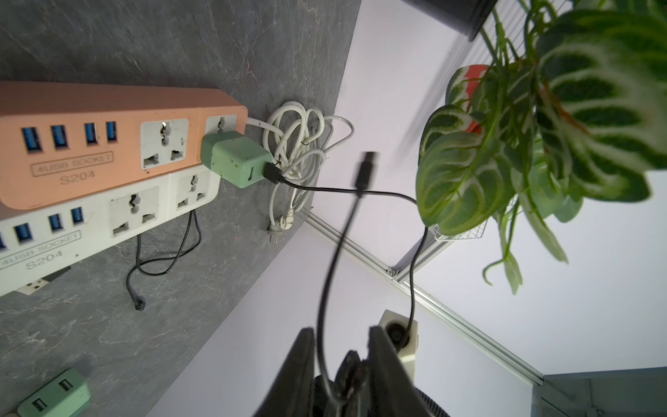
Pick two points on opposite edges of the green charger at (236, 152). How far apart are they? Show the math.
True size ≈ 4.4 cm
Opposite edges: (221, 177), (247, 136)
Size in pixels = √((247 − 221)² + (177 − 136)²) = 49 px
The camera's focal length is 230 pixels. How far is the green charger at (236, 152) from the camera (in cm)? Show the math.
Depth = focal length × true size / size in pixels = 230 × 4.4 / 49 = 20.7 cm
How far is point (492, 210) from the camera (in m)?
0.122
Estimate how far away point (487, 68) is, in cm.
14.7
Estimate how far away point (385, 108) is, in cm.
50.6
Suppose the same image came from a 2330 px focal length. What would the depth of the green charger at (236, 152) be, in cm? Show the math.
Depth = focal length × true size / size in pixels = 2330 × 4.4 / 49 = 209.2 cm
